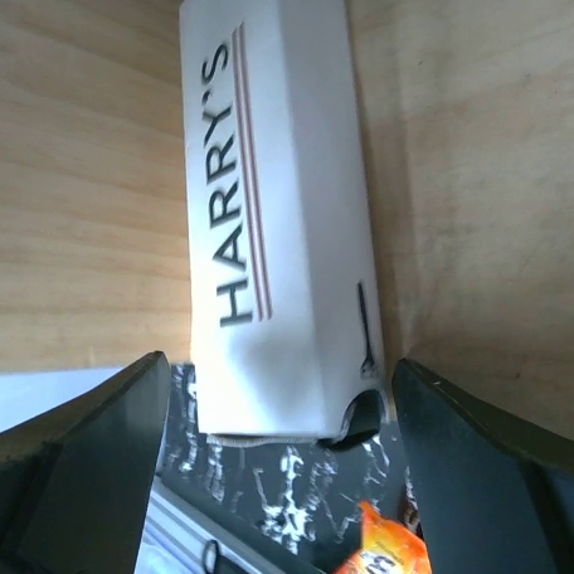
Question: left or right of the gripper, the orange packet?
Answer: My answer: right.

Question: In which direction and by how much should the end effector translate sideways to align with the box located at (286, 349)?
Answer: Roughly 0.3 cm to the right.

